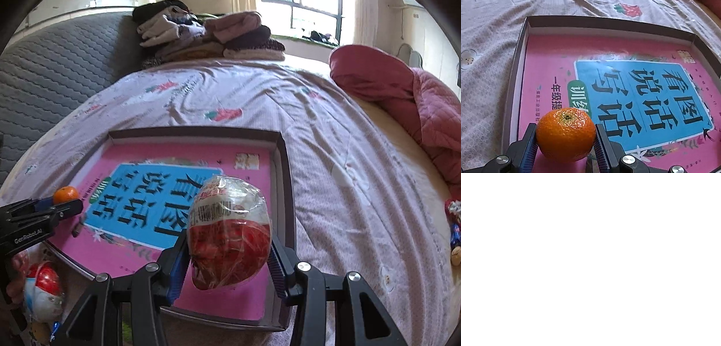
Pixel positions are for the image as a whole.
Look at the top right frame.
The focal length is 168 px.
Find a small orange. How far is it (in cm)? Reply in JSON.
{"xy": [566, 134], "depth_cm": 9.4}
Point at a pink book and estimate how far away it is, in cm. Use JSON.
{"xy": [624, 89], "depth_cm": 17.5}
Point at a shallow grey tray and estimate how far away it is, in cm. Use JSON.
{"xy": [519, 51], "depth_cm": 17.0}
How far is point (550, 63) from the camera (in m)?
0.190
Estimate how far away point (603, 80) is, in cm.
18.1
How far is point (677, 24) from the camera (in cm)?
30.8
